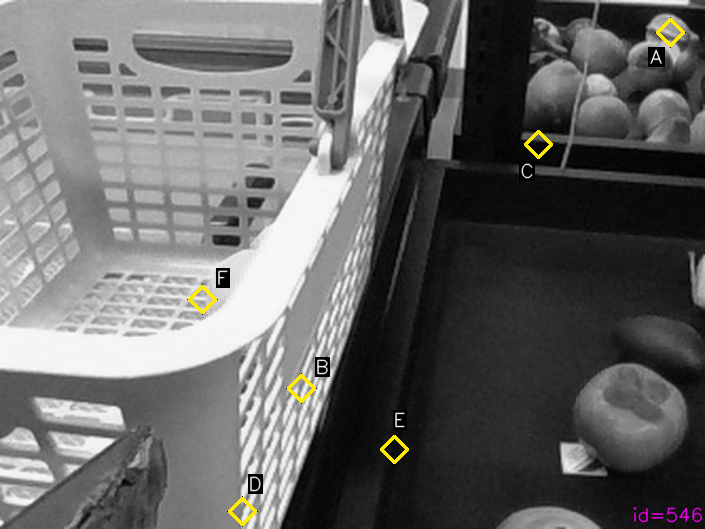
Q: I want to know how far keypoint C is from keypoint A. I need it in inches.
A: Estimated: 26.3 inches.
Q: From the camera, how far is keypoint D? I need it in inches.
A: Roughly 11.8 inches from the viewpoint.
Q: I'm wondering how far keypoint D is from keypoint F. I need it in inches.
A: Estimated: 11.3 inches.
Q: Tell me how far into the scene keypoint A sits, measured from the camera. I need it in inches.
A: It's about 60.5 inches away.
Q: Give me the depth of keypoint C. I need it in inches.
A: 41.3 inches from the camera.
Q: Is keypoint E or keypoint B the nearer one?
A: Keypoint B is nearer the lens.
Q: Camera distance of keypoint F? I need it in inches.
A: About 22.6 inches.
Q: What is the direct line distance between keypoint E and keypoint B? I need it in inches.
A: roughly 9.8 inches
